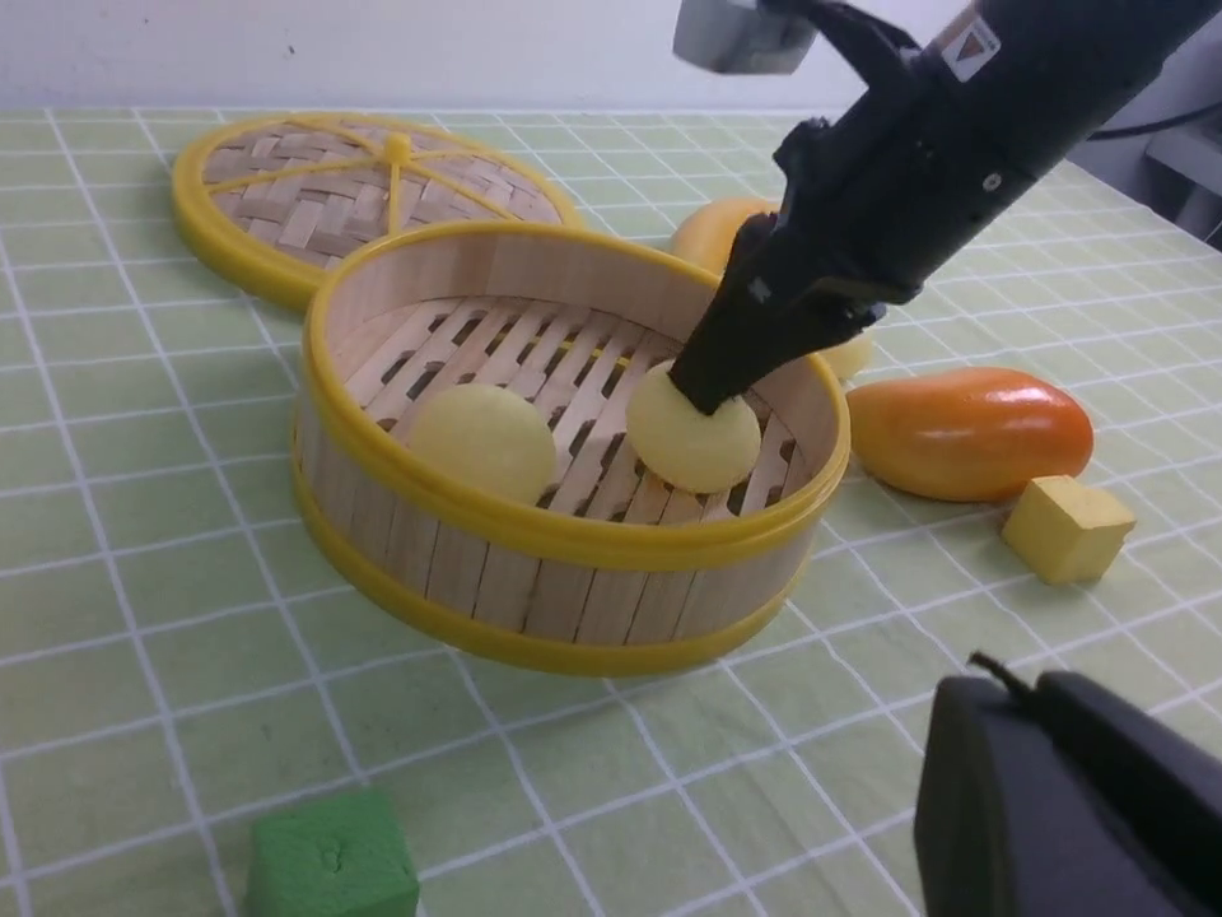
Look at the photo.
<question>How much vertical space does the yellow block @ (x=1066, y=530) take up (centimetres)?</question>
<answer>3.5 cm</answer>
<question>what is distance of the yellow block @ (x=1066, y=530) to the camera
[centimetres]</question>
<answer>51.1 cm</answer>
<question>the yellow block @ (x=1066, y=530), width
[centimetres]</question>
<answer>5.1 cm</answer>
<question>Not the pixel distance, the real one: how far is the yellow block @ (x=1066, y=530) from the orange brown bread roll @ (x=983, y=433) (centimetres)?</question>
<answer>5.6 cm</answer>
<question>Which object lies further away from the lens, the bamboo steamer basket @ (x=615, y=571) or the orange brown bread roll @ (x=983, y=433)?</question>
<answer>the orange brown bread roll</answer>
